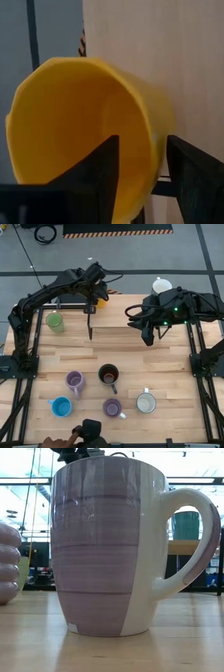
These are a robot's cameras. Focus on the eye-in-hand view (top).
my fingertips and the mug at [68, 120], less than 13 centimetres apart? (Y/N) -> Y.
